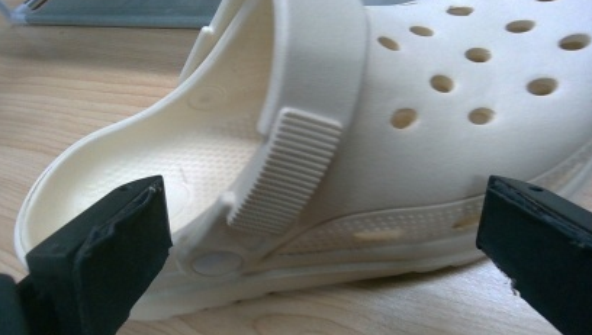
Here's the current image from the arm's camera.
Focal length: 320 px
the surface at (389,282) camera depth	13.8 cm.
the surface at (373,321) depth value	13.2 cm.
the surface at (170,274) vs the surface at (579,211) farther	The surface at (170,274).
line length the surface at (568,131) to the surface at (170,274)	13.4 cm.
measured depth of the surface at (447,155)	9.5 cm.
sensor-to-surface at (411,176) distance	9.5 cm.
